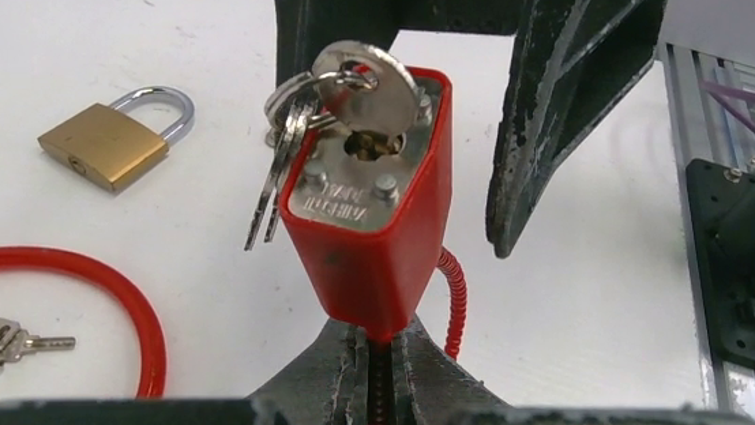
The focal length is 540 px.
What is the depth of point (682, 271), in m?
0.390
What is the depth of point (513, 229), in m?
0.110
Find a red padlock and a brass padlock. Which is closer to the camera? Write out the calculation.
Red padlock: at (363, 214), depth: about 7.2 cm
Brass padlock: at (102, 145), depth: about 35.3 cm
Compare the depths: 7.2 < 35.3
Closer to the camera: red padlock
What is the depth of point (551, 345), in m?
0.335
